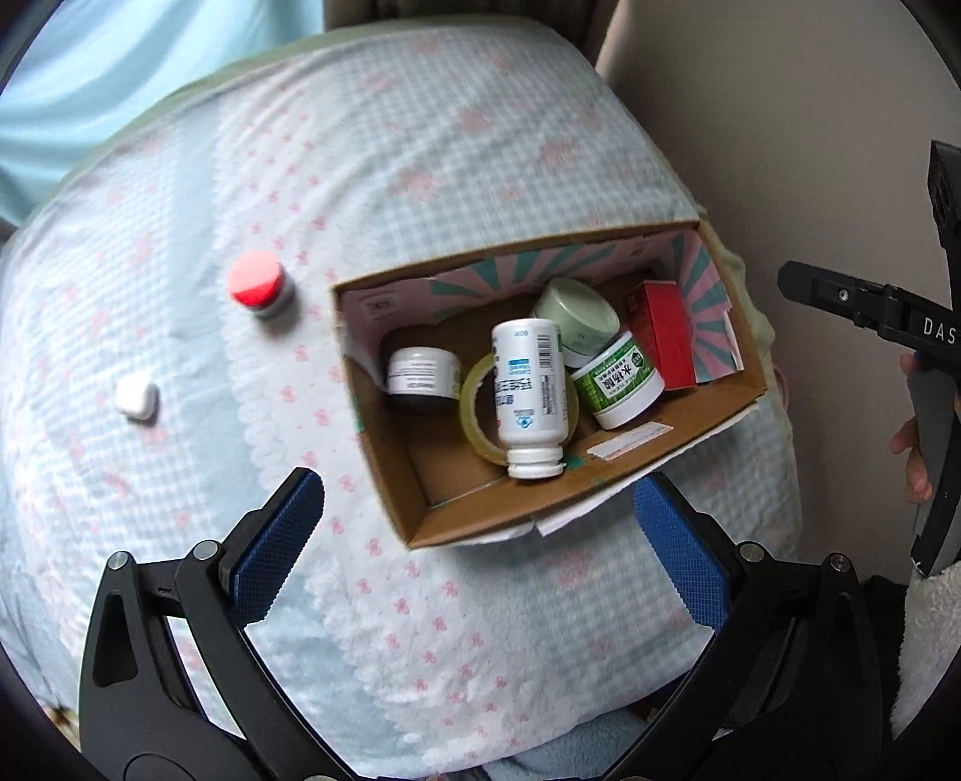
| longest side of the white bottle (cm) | 11.0 |
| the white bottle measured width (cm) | 5.0 |
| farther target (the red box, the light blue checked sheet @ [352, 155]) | light blue checked sheet |
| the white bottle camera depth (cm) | 24.3 |
